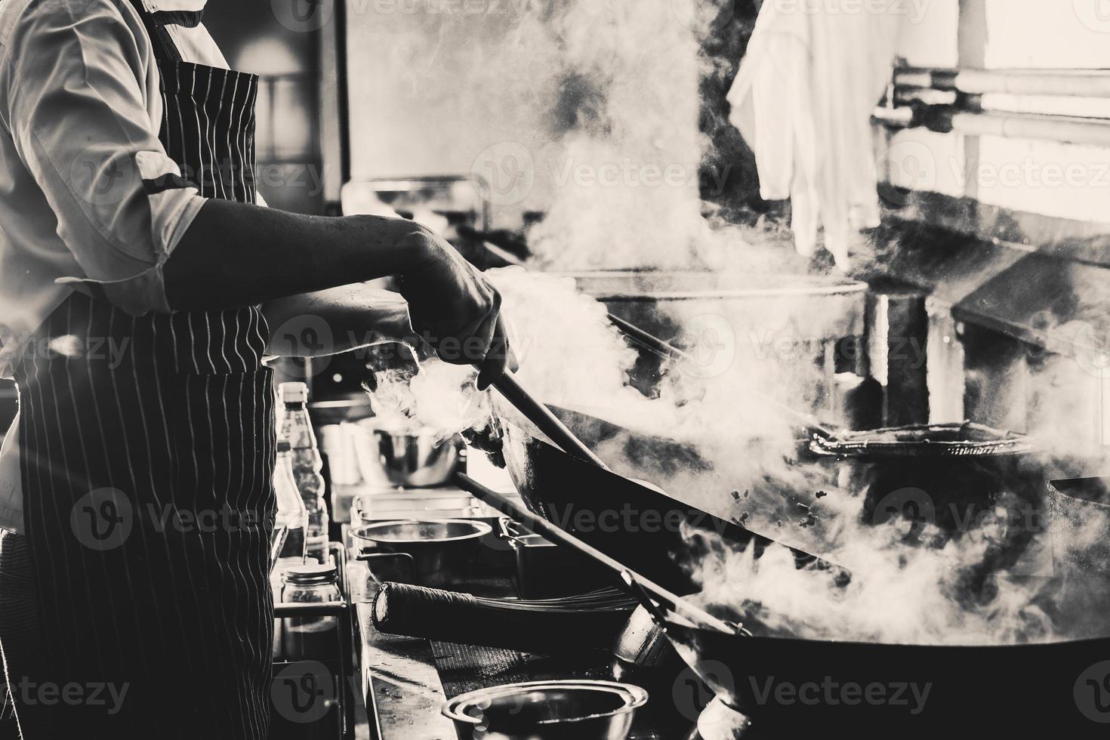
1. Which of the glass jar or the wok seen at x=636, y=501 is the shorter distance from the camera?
The wok.
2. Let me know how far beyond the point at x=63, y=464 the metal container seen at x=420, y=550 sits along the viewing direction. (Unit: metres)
Around 0.53 m.
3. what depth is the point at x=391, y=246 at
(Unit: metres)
Around 1.44 m.
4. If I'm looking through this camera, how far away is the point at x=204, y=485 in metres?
Around 1.57 m.
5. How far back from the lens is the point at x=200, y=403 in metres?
Around 1.56 m.
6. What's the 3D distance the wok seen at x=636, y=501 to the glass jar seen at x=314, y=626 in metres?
Around 0.70 m.
